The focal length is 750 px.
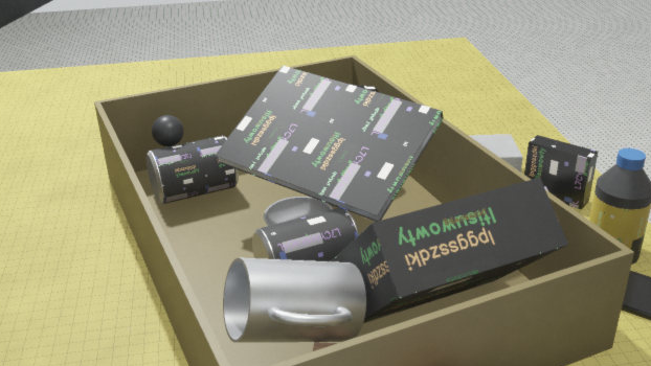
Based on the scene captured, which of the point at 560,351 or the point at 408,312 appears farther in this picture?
the point at 408,312

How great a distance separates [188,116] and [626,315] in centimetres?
65.0

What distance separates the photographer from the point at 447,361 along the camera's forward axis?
2.177ft

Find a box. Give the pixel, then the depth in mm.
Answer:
[562,168], 990 mm

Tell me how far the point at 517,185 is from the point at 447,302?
173 mm

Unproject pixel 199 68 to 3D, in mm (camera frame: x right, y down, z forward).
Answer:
(-246, -224, 1480)

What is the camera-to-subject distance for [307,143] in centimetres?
92.0

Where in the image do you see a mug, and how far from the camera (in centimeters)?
[290,297], 67.2 centimeters

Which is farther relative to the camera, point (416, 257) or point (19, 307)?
point (19, 307)

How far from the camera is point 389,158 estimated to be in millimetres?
876

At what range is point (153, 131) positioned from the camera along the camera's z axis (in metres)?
1.016

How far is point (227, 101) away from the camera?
1.122 m

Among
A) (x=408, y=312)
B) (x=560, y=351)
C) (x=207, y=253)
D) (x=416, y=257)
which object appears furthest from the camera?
(x=207, y=253)

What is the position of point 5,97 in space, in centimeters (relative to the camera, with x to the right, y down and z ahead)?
(-57.8, -15.4, 137.2)

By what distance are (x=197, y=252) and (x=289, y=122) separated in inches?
7.77

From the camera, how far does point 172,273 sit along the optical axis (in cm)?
71.6

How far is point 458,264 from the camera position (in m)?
0.684

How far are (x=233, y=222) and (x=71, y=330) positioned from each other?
0.257 m

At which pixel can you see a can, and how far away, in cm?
(188, 170), 99.7 cm

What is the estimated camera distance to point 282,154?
0.920m
